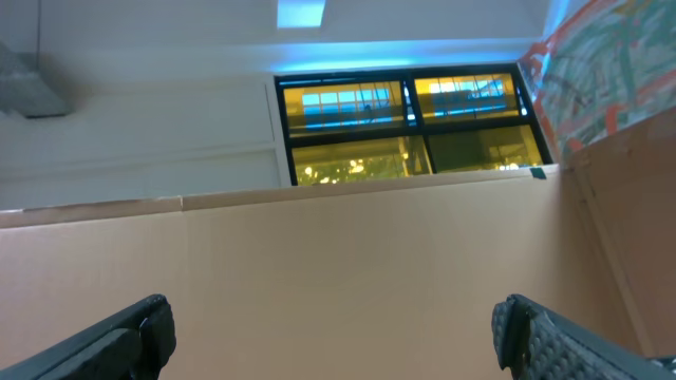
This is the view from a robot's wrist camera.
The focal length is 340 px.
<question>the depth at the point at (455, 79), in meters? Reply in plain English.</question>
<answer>Roughly 3.18 m from the viewpoint.</answer>
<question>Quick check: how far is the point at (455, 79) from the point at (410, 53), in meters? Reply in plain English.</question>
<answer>Roughly 0.59 m in a straight line.</answer>
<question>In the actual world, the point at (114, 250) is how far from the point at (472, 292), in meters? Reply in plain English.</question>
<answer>0.81 m</answer>
